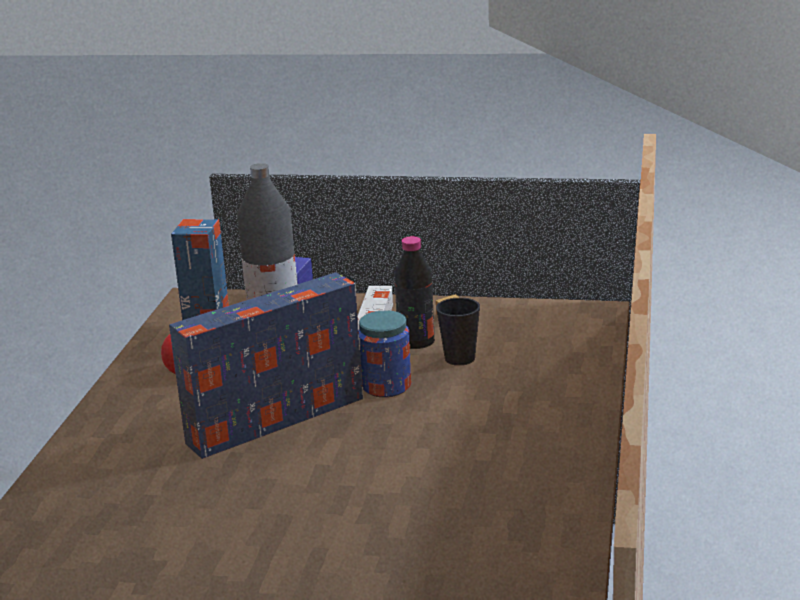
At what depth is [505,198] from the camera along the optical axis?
265.6cm

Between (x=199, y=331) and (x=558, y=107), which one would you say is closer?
(x=199, y=331)

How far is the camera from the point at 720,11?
513.0cm

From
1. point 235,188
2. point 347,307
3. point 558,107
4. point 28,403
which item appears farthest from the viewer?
point 558,107

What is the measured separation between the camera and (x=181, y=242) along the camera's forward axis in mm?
2246

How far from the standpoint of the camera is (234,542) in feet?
5.796

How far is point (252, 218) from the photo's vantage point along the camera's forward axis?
218.1cm

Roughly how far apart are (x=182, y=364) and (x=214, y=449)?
141 mm

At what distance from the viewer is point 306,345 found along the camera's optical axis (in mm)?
2004

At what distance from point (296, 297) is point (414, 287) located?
11.11 inches

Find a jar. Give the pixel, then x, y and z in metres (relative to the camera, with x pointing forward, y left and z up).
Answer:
(384, 353), at (2.064, 0.024, -0.082)

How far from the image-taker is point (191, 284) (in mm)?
2276

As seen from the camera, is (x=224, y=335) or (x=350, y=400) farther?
(x=350, y=400)

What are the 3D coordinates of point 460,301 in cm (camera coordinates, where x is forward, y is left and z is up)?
(220.1, -9.9, -0.2)

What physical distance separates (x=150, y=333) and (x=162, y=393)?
231 millimetres

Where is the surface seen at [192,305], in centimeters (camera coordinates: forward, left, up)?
(229.3, 35.3, -0.9)

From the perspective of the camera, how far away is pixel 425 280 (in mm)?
2205

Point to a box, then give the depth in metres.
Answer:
(199,266), 2.259 metres

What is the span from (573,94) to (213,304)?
3889 millimetres
